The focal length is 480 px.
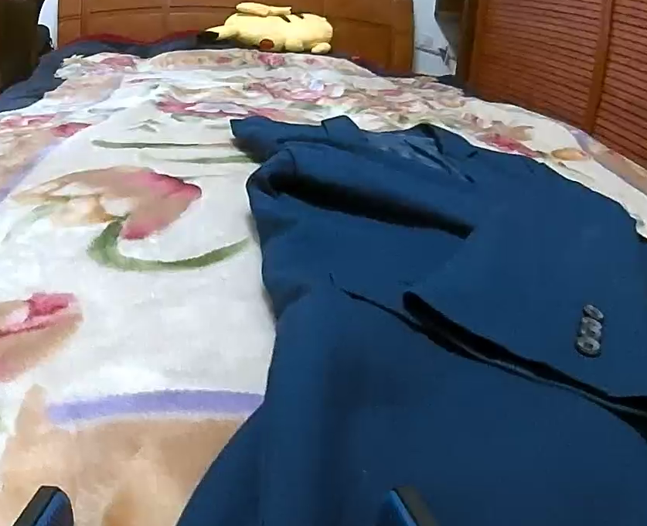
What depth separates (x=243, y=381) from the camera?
16.5 cm

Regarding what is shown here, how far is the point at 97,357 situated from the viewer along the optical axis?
163 millimetres

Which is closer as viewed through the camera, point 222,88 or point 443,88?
point 222,88

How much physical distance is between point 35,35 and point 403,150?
51.30 inches

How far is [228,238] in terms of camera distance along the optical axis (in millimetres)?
289

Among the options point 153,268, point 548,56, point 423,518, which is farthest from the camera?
point 548,56

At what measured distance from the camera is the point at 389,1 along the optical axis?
1.782m

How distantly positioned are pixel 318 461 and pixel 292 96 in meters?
0.920

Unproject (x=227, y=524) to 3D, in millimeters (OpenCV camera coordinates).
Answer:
(-19, 55, 90)

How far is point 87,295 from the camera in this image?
20.7 cm

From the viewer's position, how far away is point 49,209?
30.4 centimetres

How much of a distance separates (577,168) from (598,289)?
62.8 cm

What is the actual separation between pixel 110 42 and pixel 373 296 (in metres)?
1.591

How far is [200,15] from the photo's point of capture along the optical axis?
1.584 metres

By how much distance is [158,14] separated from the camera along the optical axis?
60.77 inches

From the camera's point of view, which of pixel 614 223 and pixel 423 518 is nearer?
pixel 423 518

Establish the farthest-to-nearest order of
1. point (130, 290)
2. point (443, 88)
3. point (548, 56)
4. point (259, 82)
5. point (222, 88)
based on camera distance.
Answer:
point (443, 88)
point (548, 56)
point (259, 82)
point (222, 88)
point (130, 290)

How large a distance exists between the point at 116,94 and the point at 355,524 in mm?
922

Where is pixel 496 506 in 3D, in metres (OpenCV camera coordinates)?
(0.053, 0.065, 0.119)

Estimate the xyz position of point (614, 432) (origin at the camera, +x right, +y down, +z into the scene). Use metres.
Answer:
(0.117, 0.056, 0.154)

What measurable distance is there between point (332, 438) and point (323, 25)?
172.5 centimetres

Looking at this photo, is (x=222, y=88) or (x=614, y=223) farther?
(x=222, y=88)

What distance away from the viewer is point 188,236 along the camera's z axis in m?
0.287
